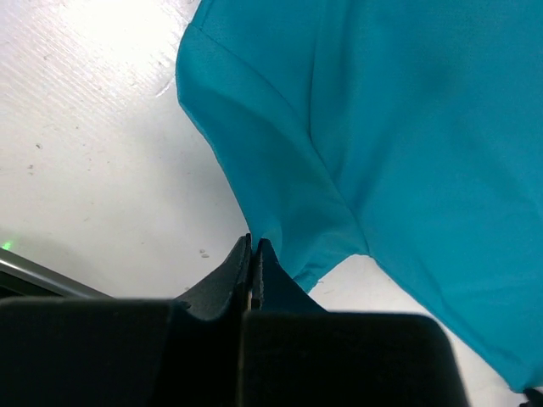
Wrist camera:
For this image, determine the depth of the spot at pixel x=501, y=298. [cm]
29.7 centimetres from the camera.
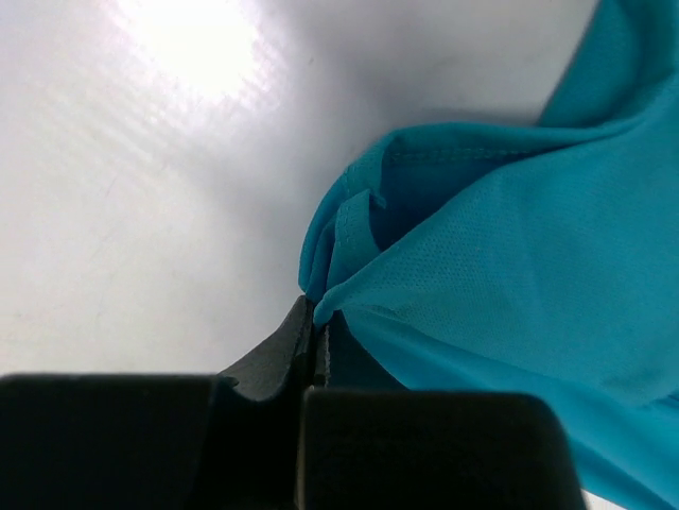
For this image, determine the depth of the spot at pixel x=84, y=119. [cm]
13.4 centimetres from the camera.
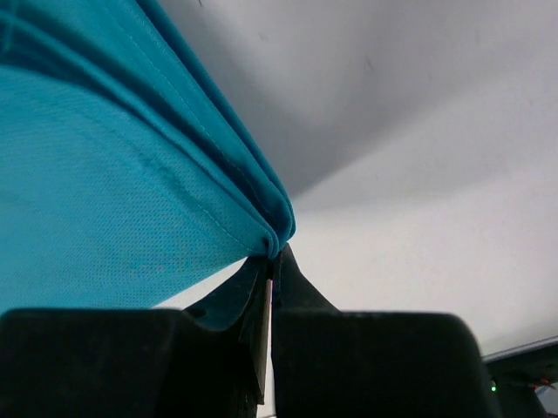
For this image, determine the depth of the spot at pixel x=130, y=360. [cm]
3.1 centimetres from the camera.
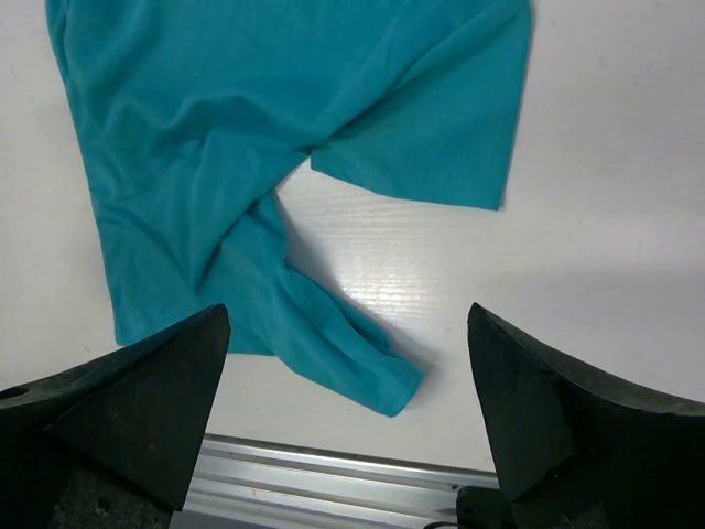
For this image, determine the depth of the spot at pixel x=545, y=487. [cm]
8.5 centimetres from the camera.
